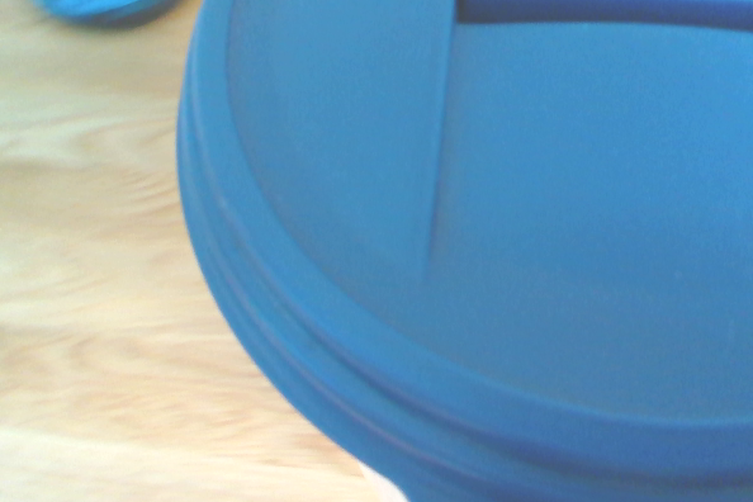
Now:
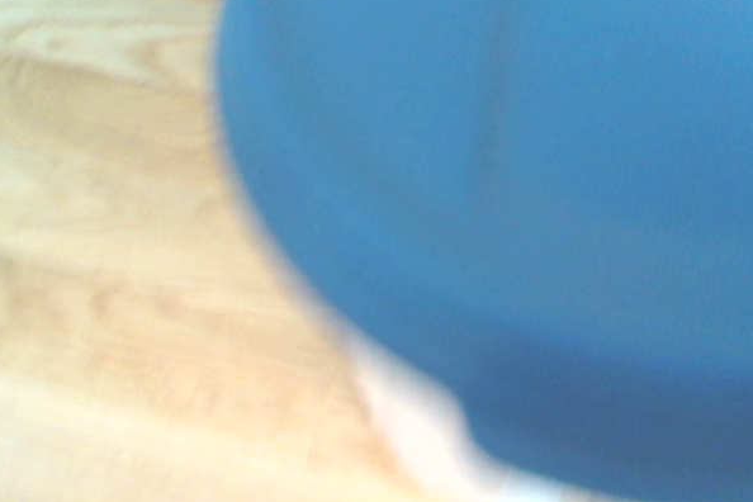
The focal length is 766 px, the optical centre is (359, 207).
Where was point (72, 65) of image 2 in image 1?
[26, 159]
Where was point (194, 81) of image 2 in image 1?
[131, 157]
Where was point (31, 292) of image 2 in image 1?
[18, 351]
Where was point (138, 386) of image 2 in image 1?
[119, 411]
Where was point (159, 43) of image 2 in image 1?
[96, 130]
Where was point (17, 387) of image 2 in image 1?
[18, 429]
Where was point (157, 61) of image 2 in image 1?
[97, 145]
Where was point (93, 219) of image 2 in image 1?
[61, 283]
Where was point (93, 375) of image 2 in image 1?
[80, 409]
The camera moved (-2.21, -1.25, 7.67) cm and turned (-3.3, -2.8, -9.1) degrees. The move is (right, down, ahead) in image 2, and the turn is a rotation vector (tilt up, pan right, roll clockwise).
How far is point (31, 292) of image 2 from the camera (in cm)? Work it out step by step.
In image 1: (18, 351)
Lens distortion: small
Corrected for the turn = (18, 351) rotated by (3.3, 2.8, 9.1) degrees = (50, 252)
Disparity in y = 252 - 292 = -40 px
Pixels from centre = 252 - 207 = 45 px
Depth = (focal length * move down - pixels from centre * move ahead) / disparity = (766 * (-1.25) - 45 * 7.67) / (-40) = (-957.5 - 345.15) / (-40) = -1302.65 / (-40) = 32.6 cm
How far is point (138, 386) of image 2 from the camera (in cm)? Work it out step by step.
In image 1: (119, 411)
Lens distortion: small
Corrected for the turn = (119, 411) rotated by (3.3, 2.8, 9.1) degrees = (137, 326)
Disparity in y = 326 - 386 = -60 px
Pixels from centre = 326 - 207 = 119 px
Depth = (focal length * move down - pixels from centre * move ahead) / disparity = (766 * (-1.25) - 119 * 7.67) / (-60) = (-957.5 - 912.73) / (-60) = -1870.23 / (-60) = 31.2 cm
